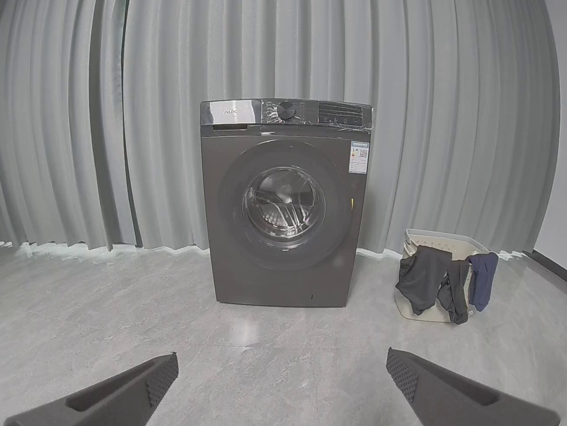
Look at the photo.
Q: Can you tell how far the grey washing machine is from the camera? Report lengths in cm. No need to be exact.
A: about 75 cm
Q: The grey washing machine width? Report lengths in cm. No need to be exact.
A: about 58 cm
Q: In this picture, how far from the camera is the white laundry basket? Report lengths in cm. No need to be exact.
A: about 93 cm
